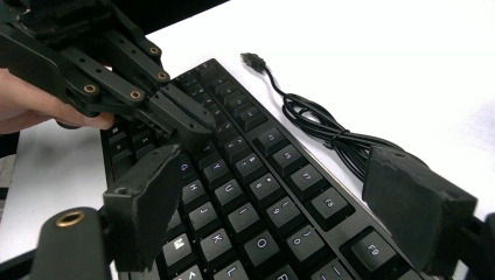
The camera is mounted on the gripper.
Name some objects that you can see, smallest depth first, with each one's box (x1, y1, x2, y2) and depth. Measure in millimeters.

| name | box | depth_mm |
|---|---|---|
| black keyboard | [102, 60, 423, 280] | 144 |
| black USB cable | [240, 52, 404, 181] | 164 |

